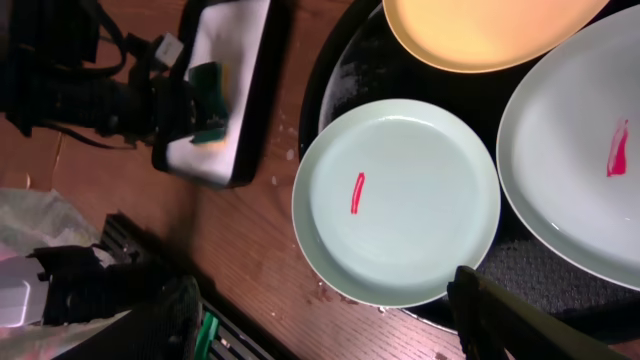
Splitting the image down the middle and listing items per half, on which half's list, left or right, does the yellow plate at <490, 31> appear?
Right

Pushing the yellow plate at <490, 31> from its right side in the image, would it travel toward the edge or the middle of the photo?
The middle

